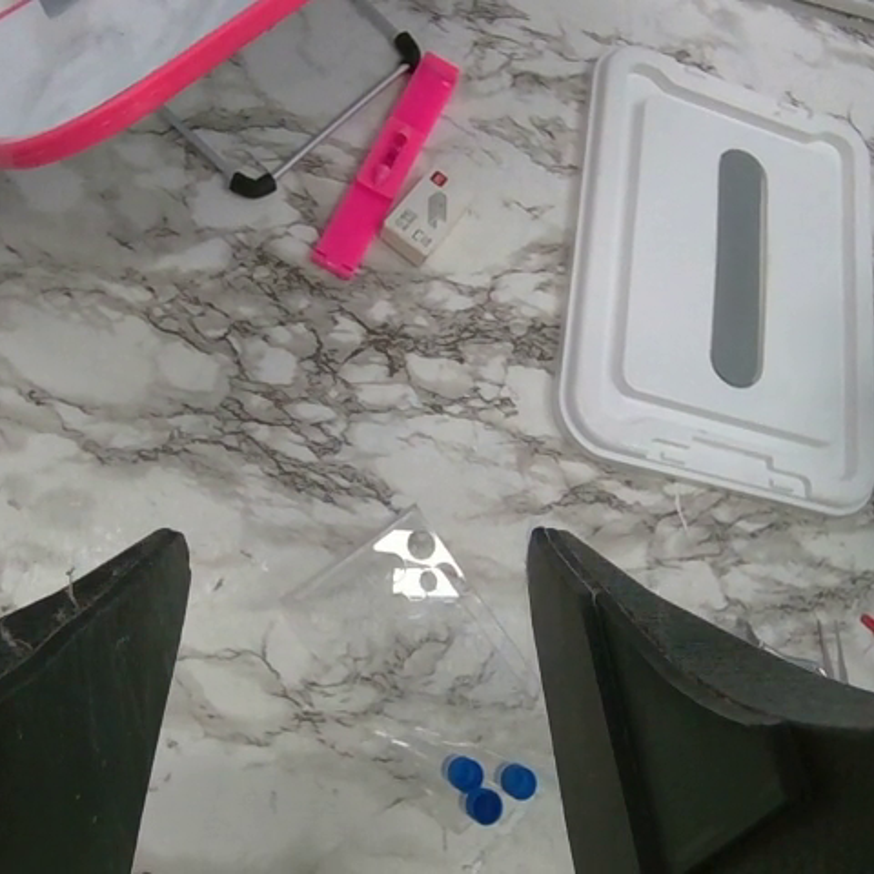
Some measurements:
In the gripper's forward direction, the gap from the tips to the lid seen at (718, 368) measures 25 centimeters.
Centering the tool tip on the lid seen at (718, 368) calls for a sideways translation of 20 centimeters right.
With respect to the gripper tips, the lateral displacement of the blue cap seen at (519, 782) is 5 centimeters right.
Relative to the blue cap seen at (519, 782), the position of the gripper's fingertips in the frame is higher.
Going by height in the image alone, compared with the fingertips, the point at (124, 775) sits lower.
